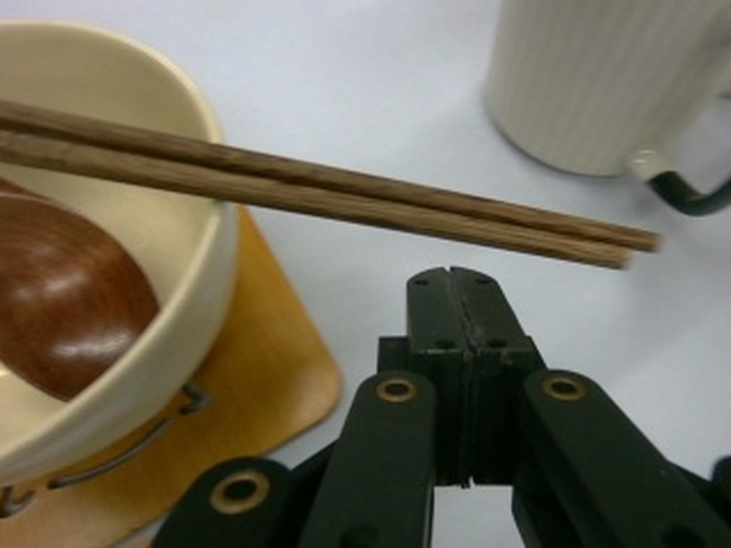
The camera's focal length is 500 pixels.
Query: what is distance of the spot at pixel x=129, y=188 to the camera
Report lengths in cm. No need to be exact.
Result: 17 centimeters.
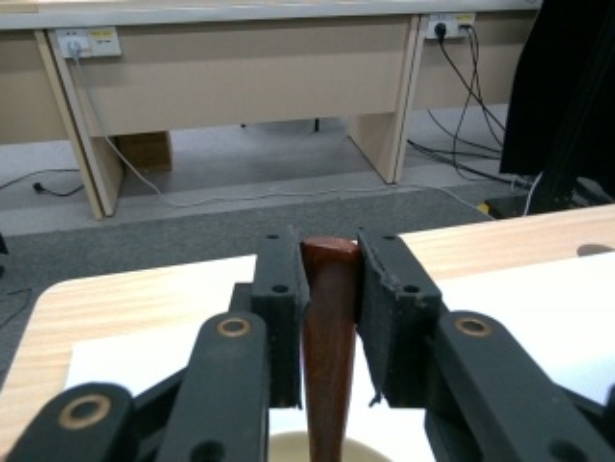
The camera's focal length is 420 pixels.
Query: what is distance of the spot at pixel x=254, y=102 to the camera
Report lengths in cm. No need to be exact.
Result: 149 centimeters.
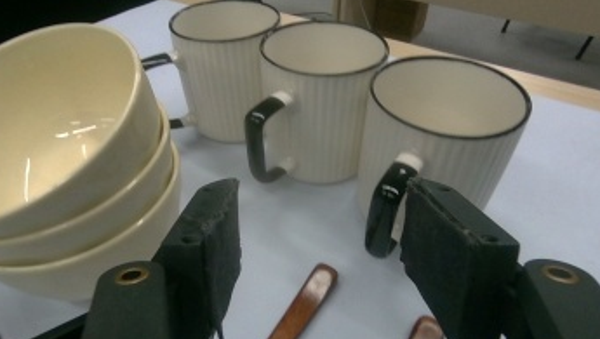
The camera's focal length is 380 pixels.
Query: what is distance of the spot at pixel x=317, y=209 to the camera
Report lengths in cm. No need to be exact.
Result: 28 centimeters.
